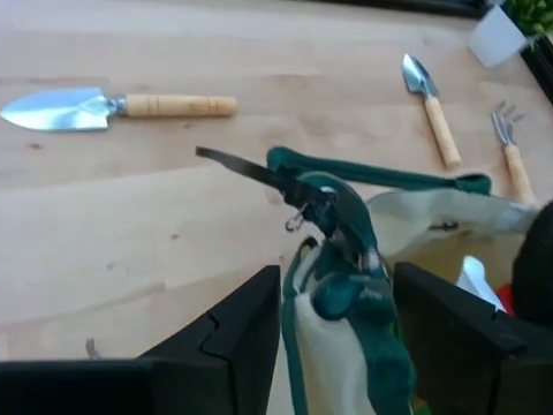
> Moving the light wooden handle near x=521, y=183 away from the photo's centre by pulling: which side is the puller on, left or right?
Right
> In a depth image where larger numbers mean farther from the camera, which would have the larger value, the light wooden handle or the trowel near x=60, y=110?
The light wooden handle
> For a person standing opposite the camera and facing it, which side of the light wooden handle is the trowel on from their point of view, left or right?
Right
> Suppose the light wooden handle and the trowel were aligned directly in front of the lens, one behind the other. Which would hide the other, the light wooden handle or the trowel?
The trowel
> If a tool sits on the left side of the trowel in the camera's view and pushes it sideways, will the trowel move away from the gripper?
No
